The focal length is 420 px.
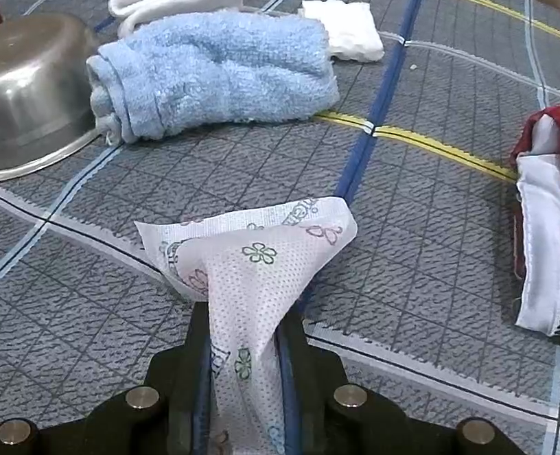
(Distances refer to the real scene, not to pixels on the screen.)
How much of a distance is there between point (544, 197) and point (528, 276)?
3.7 cm

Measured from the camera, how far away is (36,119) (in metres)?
0.168

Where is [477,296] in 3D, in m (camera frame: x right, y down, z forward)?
(0.072, 0.025, 0.140)

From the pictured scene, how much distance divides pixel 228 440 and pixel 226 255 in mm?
48

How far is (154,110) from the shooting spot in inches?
6.43

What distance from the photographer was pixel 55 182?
0.543 feet

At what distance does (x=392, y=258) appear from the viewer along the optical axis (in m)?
0.149

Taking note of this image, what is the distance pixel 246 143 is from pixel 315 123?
0.116 ft

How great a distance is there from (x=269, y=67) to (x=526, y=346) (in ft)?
0.504

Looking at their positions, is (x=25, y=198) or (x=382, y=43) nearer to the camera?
(x=25, y=198)

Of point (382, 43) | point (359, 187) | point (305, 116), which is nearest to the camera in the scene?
point (359, 187)

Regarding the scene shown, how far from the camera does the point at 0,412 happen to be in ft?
0.332

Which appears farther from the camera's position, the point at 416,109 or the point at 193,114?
the point at 416,109

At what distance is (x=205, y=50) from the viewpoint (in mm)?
174

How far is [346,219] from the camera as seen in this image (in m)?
0.136

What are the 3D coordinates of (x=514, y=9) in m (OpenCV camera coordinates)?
(0.213, -0.188, 0.297)

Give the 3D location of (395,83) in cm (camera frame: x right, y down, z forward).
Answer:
(6.6, -8.0, 22.3)

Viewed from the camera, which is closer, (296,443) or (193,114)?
(296,443)

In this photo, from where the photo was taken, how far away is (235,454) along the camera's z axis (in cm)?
8.9

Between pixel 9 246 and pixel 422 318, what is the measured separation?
155 mm

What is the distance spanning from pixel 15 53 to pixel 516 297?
245 mm

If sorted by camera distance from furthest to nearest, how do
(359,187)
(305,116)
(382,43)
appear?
1. (382,43)
2. (305,116)
3. (359,187)

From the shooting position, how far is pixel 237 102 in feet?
0.590
